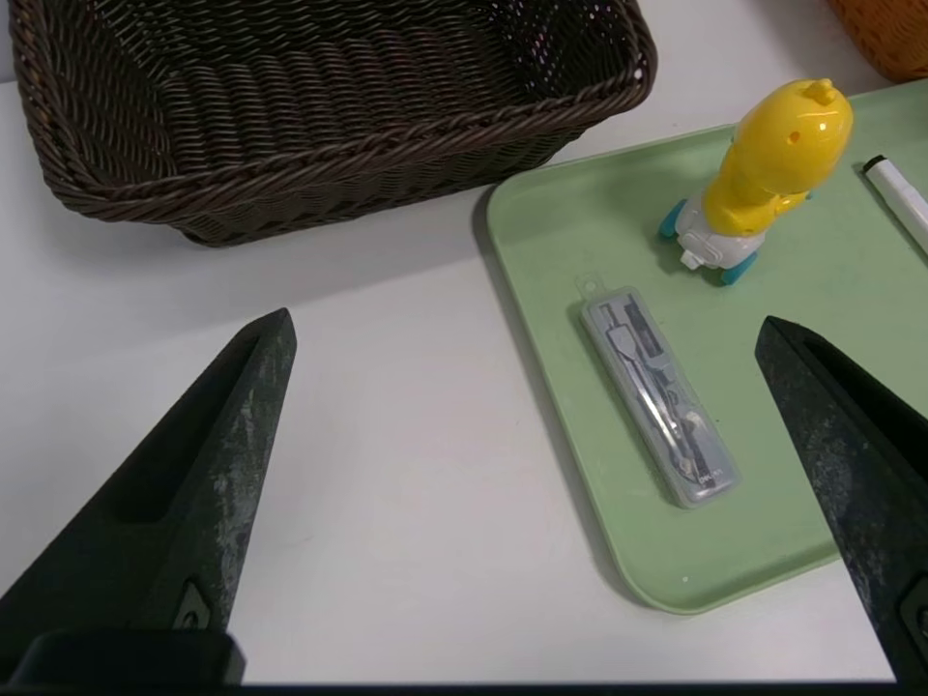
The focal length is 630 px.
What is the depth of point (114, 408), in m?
0.334
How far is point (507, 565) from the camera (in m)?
0.317
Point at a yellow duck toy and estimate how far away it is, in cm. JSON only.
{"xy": [792, 136], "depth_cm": 28.8}
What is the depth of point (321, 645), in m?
0.299
